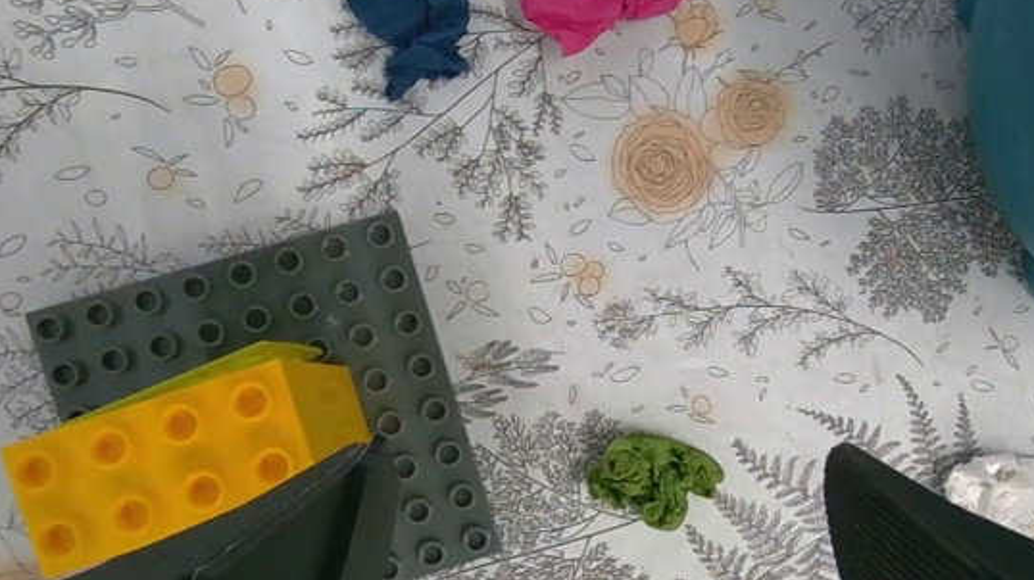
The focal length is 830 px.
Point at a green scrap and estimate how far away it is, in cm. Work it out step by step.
Pixel: (650, 469)
Edge pixels: (639, 511), (673, 440)
Size in the image = √((673 - 639)² + (511 - 440)²) = 79 px
Real size ≈ 2.9 cm
Distance = focal length × real size / size in the image = 830 × 2.9 / 79 = 30.5 cm
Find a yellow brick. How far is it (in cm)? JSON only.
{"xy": [156, 463], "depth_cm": 18.7}
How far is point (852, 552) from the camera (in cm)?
13.0
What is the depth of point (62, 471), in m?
0.183
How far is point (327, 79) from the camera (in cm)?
29.6
